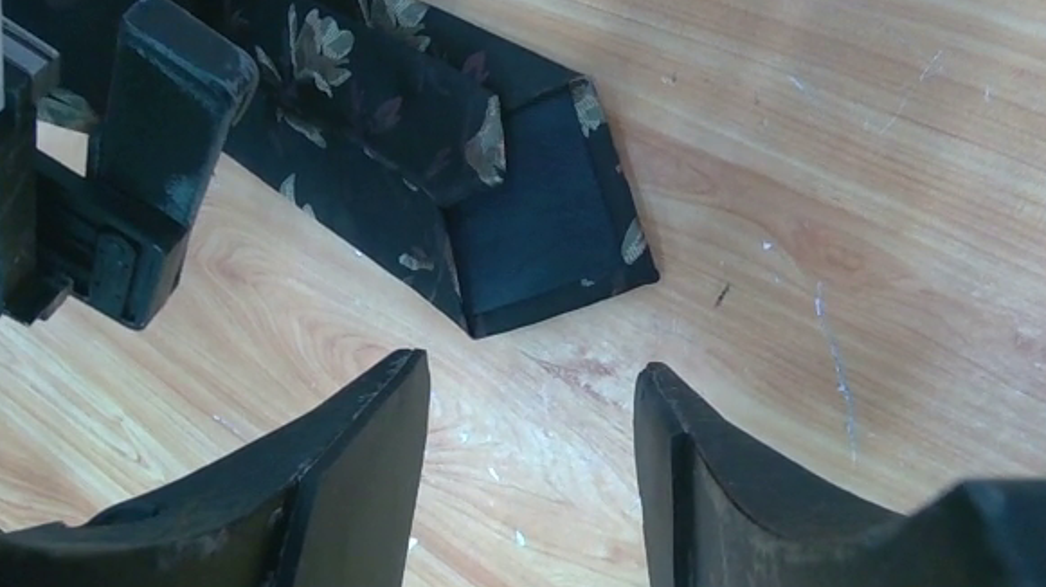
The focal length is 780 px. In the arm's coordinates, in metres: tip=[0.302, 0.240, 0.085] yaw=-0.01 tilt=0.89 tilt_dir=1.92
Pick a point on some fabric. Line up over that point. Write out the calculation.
Fabric: at (429, 137)
Going straight down, the gripper lands at: (639, 330)
Offset right in the picture ≈ -0.056 m
Offset up in the picture ≈ 0.053 m
Picture right, in the arm's axes = (cos(yaw), sin(yaw)) = (cos(-0.01), sin(-0.01)) = (1.000, -0.010)
Picture up, in the arm's axes = (-sin(yaw), cos(yaw)) = (0.010, 1.000)
Move = offset right × picture right + offset up × picture up = -0.056 × (1.000, -0.010) + 0.053 × (0.010, 1.000) = (-0.055, 0.054) m
Target = tip + move = (0.302, 0.240) + (-0.055, 0.054) = (0.247, 0.294) m
Distance to move = √((-0.055)² + 0.054²) = 0.077 m
Lined up already (within 0.02 m)? 0.077 ≥ 0.02, so no
